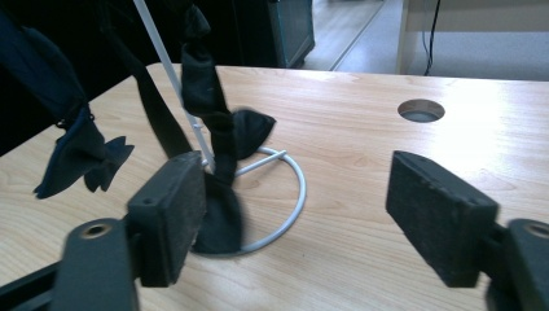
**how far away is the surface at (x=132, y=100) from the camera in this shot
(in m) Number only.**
0.492

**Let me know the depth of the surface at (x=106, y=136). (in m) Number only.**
0.412

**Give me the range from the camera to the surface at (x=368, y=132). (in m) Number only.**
0.314

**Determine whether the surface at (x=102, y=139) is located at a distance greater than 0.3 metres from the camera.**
no

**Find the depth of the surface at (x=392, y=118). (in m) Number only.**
0.326

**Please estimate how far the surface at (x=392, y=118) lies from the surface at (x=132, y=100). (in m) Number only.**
0.424

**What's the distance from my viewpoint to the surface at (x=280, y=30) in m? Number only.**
1.511

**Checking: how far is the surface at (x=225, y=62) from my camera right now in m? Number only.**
1.421

